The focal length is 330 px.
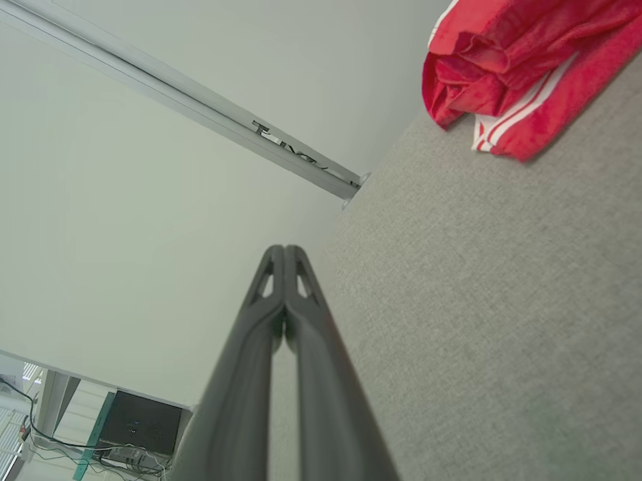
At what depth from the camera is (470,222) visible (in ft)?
0.752

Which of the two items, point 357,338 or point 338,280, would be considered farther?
point 338,280

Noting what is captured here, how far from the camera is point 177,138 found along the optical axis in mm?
632

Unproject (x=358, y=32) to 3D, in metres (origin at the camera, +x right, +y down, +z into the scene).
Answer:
(0.063, -0.359, 0.566)

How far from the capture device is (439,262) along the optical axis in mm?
237

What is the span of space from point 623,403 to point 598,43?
0.189 meters

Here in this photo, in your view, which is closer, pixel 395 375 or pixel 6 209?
pixel 395 375

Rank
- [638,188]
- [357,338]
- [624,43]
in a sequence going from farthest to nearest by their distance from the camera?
[357,338] > [624,43] > [638,188]

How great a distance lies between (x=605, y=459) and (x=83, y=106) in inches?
31.34

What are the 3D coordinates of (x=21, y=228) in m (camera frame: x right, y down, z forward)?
(-0.719, -0.028, 0.710)

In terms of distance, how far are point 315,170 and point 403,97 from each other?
21.8 centimetres

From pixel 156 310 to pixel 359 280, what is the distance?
2.598 feet

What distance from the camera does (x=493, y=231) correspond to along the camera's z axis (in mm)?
211

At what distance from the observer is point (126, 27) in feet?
1.701

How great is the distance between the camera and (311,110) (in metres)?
0.633

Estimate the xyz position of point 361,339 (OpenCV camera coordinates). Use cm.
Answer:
(3.2, 7.9, 26.9)

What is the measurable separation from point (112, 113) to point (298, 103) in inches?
14.16

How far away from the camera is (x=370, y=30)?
0.565m

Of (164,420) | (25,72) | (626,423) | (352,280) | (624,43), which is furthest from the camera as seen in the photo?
(164,420)

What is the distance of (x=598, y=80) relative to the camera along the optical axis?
189 millimetres

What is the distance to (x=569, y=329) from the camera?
15.5 cm

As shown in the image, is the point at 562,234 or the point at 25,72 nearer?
the point at 562,234

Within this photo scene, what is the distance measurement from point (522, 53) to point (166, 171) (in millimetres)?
652
